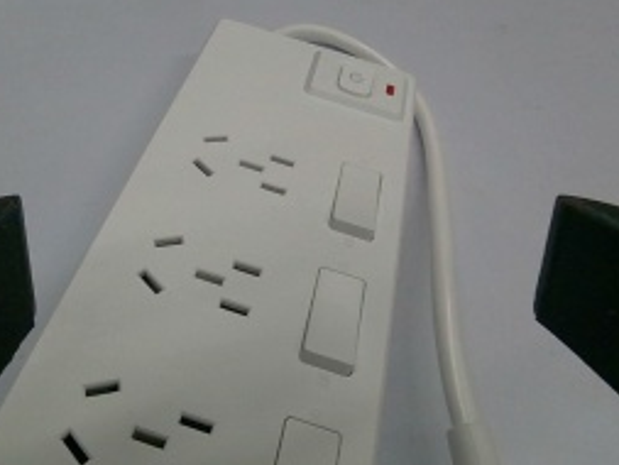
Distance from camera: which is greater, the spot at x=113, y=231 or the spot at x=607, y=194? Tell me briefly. The spot at x=607, y=194 sits farther back.
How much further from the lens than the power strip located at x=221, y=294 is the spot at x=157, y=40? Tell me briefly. About 9.4 centimeters further away.
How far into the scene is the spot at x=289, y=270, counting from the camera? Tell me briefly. Depth: 15.1 centimeters.
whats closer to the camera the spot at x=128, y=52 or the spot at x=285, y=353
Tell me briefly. It's the spot at x=285, y=353.
